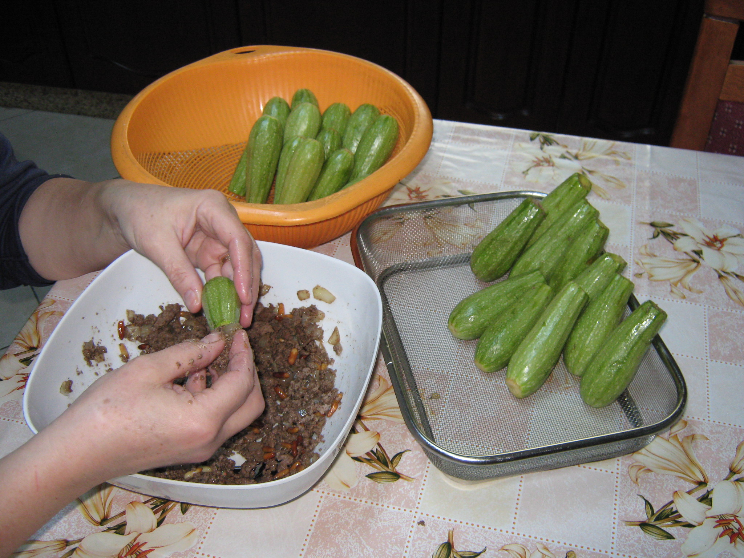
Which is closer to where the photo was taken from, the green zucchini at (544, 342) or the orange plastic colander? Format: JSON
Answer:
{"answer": "green zucchini"}
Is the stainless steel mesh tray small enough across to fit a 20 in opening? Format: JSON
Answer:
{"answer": true}
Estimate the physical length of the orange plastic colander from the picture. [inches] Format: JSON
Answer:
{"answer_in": 13}
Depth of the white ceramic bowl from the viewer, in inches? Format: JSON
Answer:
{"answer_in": 25}
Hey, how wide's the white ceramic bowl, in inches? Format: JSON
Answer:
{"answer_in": 11}
